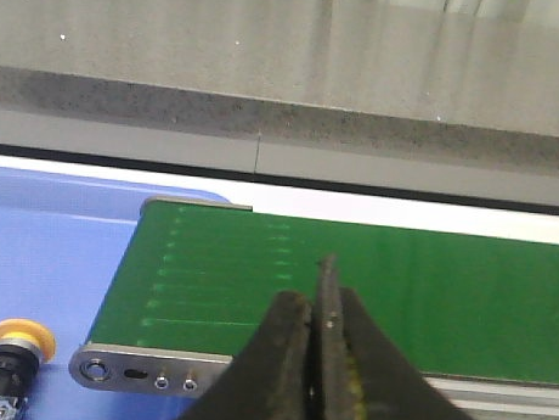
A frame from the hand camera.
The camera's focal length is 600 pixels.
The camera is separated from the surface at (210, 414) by 71 mm.
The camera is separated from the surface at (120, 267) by 363 mm.
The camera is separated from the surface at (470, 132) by 573 mm.
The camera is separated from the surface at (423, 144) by 581 mm.
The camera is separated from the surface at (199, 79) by 580 mm.
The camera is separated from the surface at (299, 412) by 79 mm.
